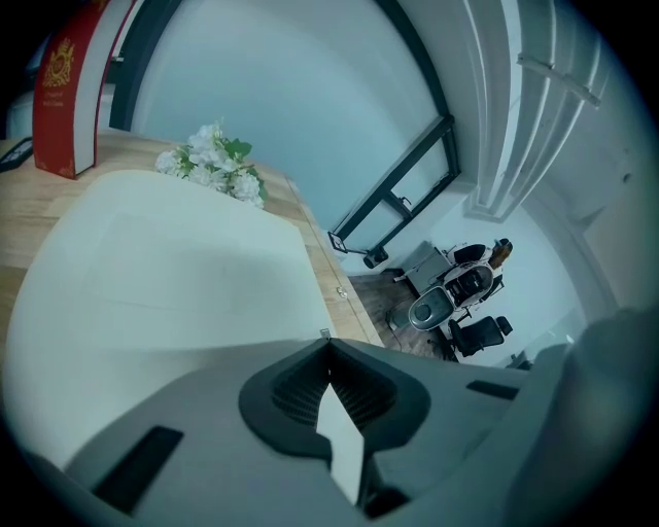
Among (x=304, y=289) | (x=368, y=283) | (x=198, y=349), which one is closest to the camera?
(x=198, y=349)

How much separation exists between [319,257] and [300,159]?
2.612 feet

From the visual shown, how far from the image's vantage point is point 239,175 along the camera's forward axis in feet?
0.60

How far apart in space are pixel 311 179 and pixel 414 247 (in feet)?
6.31

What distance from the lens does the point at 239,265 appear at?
0.412 feet

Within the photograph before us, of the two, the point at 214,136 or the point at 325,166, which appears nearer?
the point at 214,136

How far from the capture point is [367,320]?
0.867 ft

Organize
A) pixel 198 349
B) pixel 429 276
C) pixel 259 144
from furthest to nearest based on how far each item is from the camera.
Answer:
1. pixel 429 276
2. pixel 259 144
3. pixel 198 349

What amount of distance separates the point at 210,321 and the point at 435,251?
9.197ft

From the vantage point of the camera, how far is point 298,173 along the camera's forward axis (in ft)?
2.86

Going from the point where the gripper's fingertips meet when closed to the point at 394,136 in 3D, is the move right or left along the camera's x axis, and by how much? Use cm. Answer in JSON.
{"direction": "right", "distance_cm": 46.4}

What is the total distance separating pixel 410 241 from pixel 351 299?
2064mm

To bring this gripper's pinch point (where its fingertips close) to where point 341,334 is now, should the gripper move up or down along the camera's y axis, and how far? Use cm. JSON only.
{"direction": "down", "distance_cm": 4.5}

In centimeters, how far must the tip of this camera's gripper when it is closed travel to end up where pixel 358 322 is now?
15.1

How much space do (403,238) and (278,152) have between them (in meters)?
1.84

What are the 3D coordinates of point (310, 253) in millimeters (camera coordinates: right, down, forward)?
(-34, -20, 285)

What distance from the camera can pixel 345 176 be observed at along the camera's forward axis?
1.04 meters

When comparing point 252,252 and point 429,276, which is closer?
point 252,252

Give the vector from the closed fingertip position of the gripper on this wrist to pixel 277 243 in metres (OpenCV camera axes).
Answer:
(-0.062, -0.076, 0.049)

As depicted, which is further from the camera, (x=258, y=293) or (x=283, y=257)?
(x=283, y=257)

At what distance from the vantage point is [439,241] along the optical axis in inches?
93.62

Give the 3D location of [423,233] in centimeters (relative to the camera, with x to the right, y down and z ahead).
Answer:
(125.2, -41.8, 185.4)

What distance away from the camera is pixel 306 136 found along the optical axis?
2.290 ft

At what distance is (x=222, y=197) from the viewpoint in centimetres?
14.9

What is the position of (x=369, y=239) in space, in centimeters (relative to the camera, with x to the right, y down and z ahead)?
(52.8, -33.3, 198.8)

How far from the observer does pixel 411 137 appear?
92.0cm

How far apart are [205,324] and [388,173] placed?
147.9 cm
